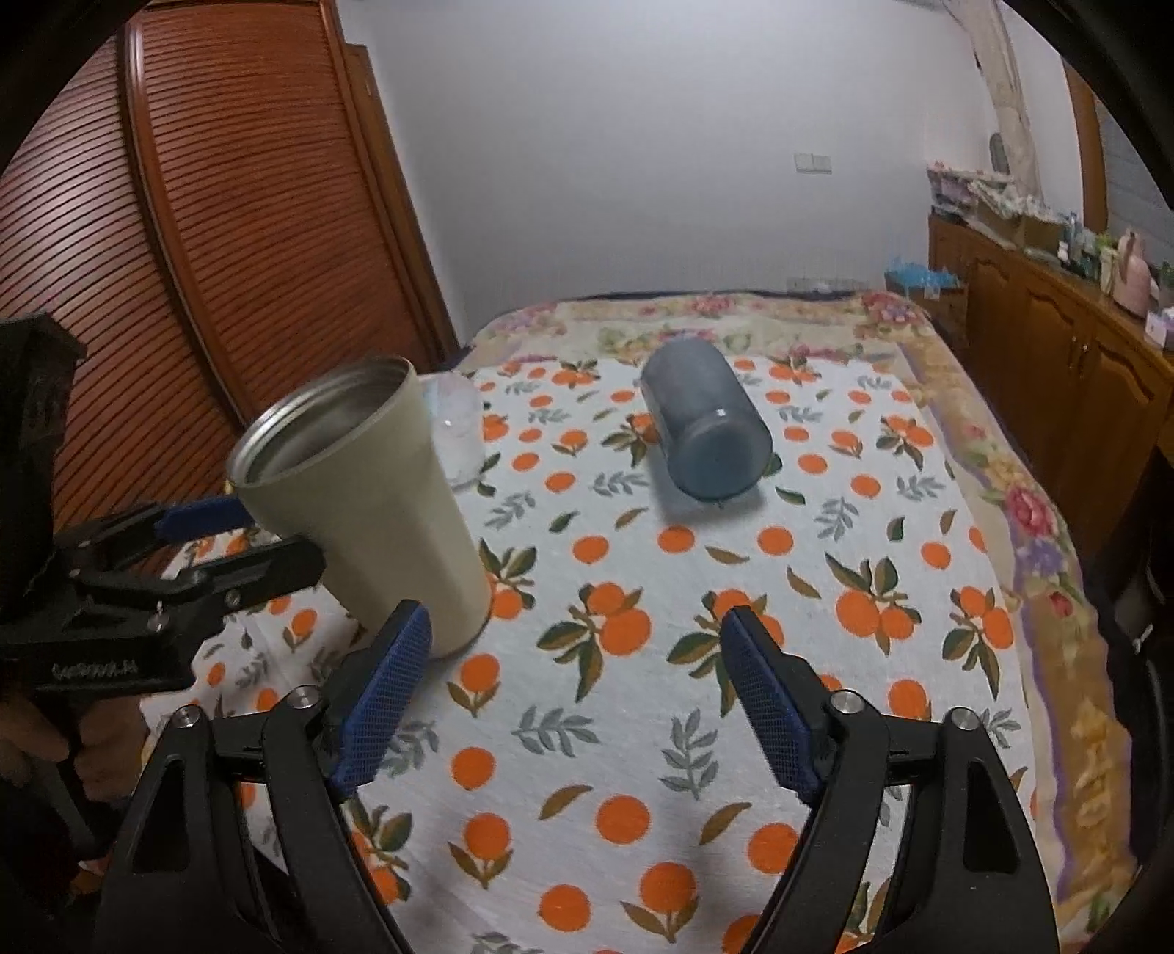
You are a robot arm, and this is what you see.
A grasp on the grey-blue cup at (705, 419) requires a jaw opening of about 6 cm.
